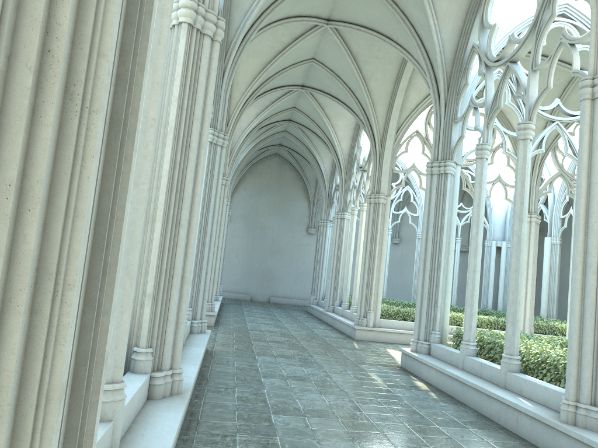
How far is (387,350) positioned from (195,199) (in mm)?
8771

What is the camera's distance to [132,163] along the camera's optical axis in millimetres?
1634

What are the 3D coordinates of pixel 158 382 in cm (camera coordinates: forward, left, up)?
(462, 125, -141)

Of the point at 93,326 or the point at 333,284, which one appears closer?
the point at 93,326

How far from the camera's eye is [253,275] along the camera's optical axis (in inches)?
1053

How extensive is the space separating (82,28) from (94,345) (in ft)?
2.94

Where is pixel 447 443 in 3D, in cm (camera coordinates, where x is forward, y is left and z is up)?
(542, -155, -230)

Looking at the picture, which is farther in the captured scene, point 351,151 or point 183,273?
point 351,151

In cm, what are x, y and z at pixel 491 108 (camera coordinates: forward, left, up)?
(857, -319, 192)

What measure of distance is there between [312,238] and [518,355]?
66.9 feet

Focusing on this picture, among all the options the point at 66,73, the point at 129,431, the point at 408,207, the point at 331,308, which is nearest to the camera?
the point at 66,73

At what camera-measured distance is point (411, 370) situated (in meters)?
9.66

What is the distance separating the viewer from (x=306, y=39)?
13.0 m

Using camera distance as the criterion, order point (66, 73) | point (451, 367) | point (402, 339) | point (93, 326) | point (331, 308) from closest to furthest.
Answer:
point (66, 73)
point (93, 326)
point (451, 367)
point (402, 339)
point (331, 308)

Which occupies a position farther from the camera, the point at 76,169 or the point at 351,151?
the point at 351,151

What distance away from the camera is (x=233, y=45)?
9.67 meters

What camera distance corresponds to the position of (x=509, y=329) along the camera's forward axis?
7.08 m

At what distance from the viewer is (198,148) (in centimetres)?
506

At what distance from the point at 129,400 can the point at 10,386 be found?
9.22 feet

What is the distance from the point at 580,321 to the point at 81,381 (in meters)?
5.33

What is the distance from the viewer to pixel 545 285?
20.1 meters

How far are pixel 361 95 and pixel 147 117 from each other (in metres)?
11.9

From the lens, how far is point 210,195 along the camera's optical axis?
9.51 meters
